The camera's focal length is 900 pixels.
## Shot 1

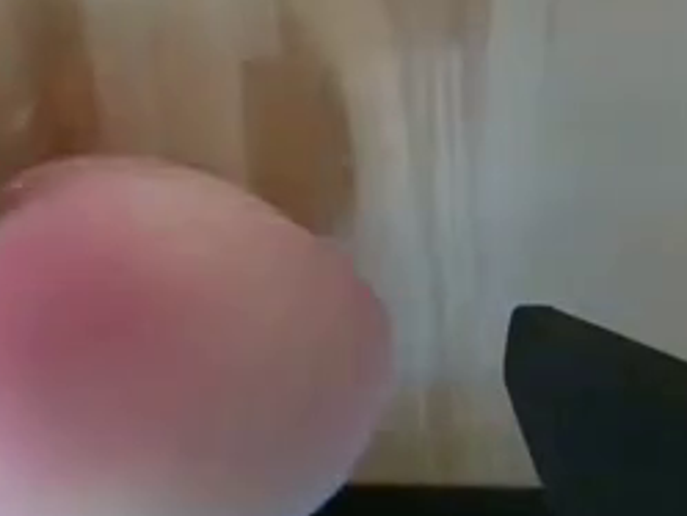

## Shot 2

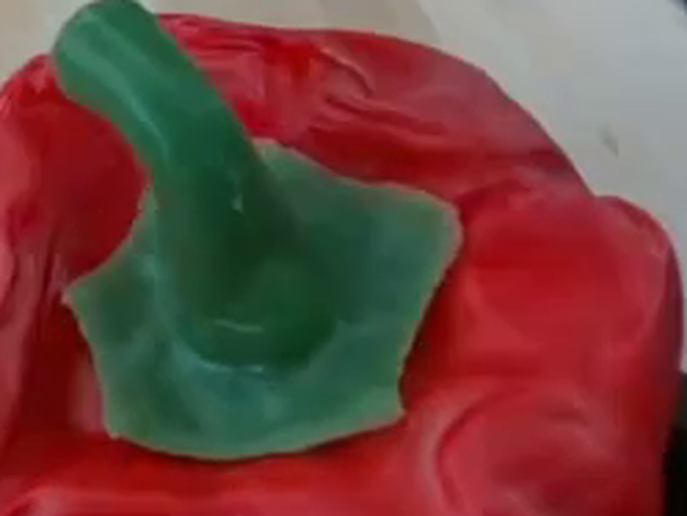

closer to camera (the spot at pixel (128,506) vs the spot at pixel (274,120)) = the spot at pixel (128,506)
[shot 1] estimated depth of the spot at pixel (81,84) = 19.6 centimetres
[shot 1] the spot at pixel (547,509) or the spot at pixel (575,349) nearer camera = the spot at pixel (575,349)
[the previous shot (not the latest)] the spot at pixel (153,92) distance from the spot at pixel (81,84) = 1.7 centimetres
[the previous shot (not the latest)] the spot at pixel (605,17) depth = 19.9 centimetres
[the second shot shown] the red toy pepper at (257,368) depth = 7.3 centimetres
